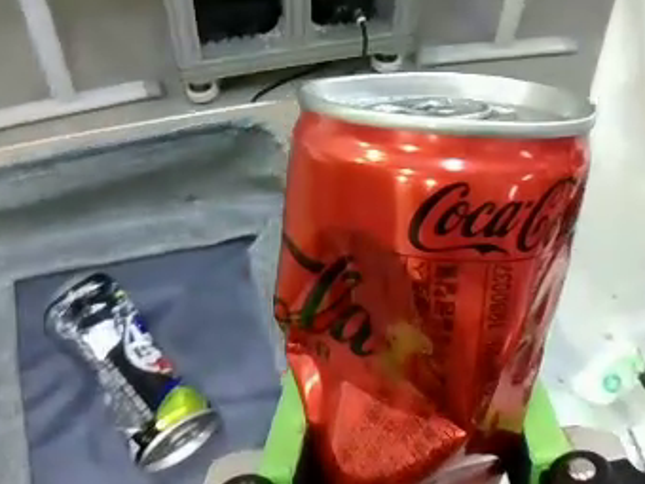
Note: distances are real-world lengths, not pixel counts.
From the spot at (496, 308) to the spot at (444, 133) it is three centimetres.
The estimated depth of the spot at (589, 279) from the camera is forty-three centimetres.
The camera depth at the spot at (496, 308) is ten centimetres.
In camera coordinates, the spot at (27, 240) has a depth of forty-two centimetres.
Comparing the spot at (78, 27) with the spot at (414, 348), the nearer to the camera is the spot at (414, 348).
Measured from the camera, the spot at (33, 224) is forty-two centimetres away.
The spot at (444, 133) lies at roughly nine centimetres from the camera.
